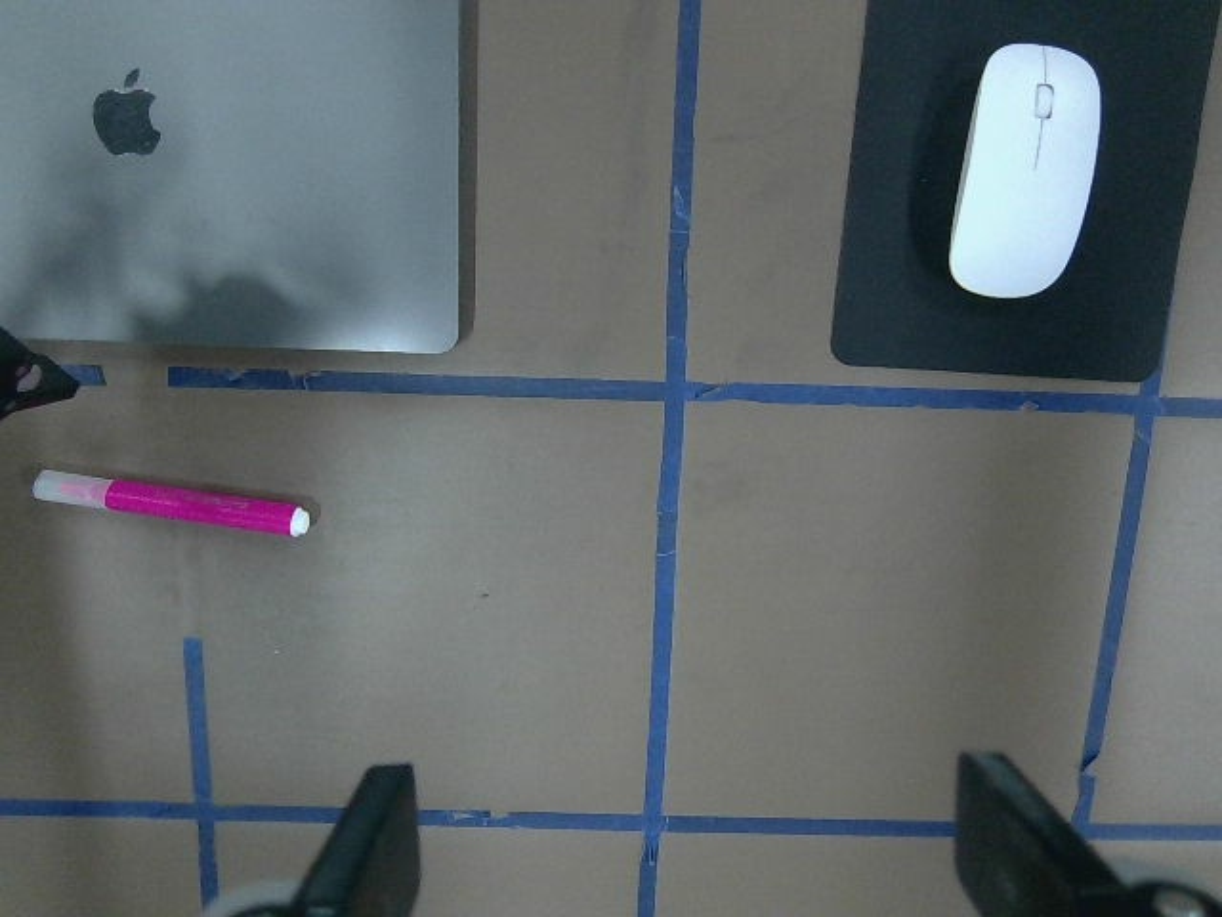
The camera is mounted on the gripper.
- Distance of the mouse from the lens? (in cm)
= 39.4
- I'm curious how long the mouse is. (in cm)
= 11.2
- the mouse broader than 3.2 centimetres
= yep
